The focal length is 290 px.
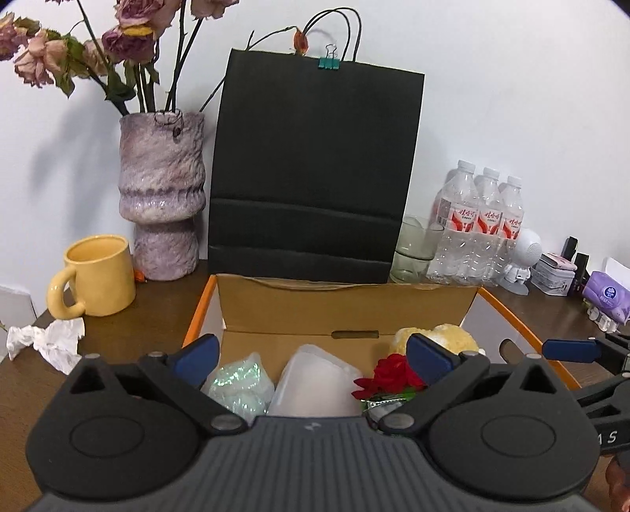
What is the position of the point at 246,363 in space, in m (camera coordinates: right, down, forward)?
(-0.047, 0.070, 0.195)

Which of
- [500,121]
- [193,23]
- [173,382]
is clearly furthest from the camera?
[500,121]

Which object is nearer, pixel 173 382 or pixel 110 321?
pixel 173 382

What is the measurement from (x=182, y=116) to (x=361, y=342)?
0.35 meters

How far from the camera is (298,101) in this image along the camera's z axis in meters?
0.32

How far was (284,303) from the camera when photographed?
314 millimetres

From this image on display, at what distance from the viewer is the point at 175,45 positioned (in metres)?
0.34

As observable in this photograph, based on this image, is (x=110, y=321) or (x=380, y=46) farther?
(x=380, y=46)

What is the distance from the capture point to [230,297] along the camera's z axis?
0.989ft

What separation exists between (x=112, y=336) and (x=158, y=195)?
18.6 cm

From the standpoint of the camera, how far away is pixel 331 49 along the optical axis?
379 mm

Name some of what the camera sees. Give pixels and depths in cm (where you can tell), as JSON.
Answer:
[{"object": "crumpled tissue", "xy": [47, 340]}, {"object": "translucent plastic tub", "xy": [315, 384], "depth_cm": 20.2}, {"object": "yellow mug", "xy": [94, 275], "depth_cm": 27.5}, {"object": "iridescent pouch", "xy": [240, 384], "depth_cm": 18.5}, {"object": "black paper bag", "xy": [310, 173], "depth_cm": 35.8}, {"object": "open cardboard box", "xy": [347, 305], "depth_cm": 32.4}]

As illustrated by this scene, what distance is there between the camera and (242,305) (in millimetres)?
308

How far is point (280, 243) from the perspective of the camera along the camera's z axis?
0.39m

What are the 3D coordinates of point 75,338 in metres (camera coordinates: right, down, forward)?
(-0.257, 0.081, 0.233)

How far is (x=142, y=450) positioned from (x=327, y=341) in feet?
0.97

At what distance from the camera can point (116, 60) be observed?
238 mm

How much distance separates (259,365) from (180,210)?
0.25 metres
